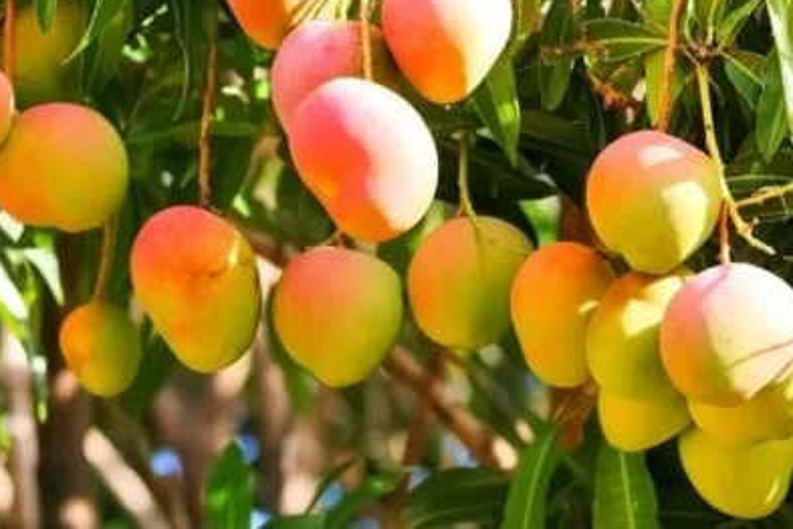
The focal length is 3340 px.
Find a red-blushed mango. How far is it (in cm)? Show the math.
Location: (198, 285)
Edge pixels: (168, 208), (227, 366)
Apparent size = sqrt((227 - 168)**2 + (366 - 208)**2) = 169 px
Actual size ~ 11.0 cm
Depth = focal length * actual size / apparent size = 3340 * 11.0 / 169 = 217.4 cm
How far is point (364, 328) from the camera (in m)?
2.146
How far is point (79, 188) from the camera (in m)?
2.211
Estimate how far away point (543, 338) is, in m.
2.076
